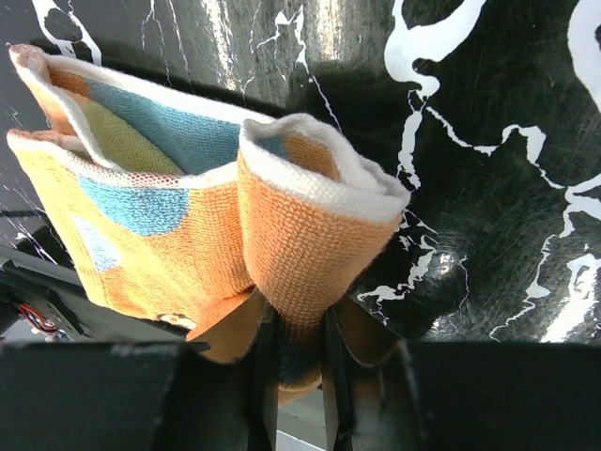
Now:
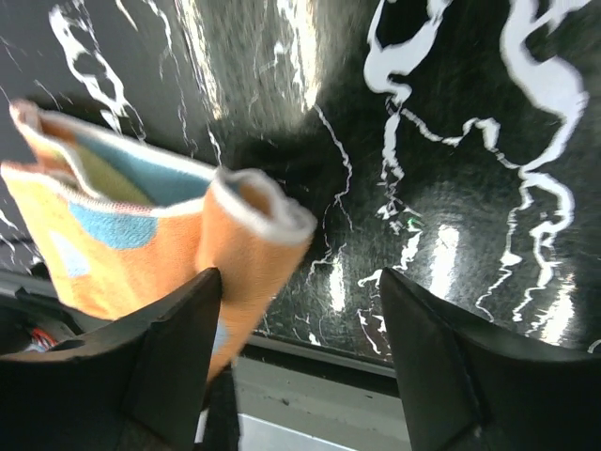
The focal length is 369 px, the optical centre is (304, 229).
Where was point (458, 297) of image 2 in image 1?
[470, 324]
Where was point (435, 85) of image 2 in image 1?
[472, 79]
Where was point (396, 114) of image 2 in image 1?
[420, 110]
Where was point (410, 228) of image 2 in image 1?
[423, 245]
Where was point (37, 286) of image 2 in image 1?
[23, 260]
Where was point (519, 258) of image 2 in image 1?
[548, 292]
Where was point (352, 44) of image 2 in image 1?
[372, 19]
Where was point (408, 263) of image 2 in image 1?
[417, 282]
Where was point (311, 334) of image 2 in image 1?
hidden
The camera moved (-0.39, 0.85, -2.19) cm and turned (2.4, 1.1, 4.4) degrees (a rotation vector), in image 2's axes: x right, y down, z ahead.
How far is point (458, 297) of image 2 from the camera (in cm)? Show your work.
Same point in image 1: (470, 324)
Lens distortion: small
Corrected for the turn = (470, 324) rotated by (-2.4, -1.1, -4.4) degrees = (471, 327)
Shift in y = 327 − 297 = 30 px
Pixels from centre = 327 − 229 = 98 px
Depth = (focal length × move down − pixels from centre × move ahead) / shift = (369 × 0.85 − 98 × (-2.19)) / 30 = (313.65 − (-214.62)) / 30 = 528.27 / 30 = 17.6 cm
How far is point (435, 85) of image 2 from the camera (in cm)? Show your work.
Same point in image 1: (472, 79)
Lens distortion: small
Corrected for the turn = (472, 79) rotated by (-2.4, -1.1, -4.4) degrees = (450, 86)
Shift in x = 450 − 435 = 15 px
Pixels from centre = 450 − 304 = 146 px
Depth = (focal length × move right − pixels from centre × move ahead) / shift = (369 × (-0.39) − 146 × (-2.19)) / 15 = (-143.91 − (-319.74)) / 15 = 175.83 / 15 = 11.7 cm
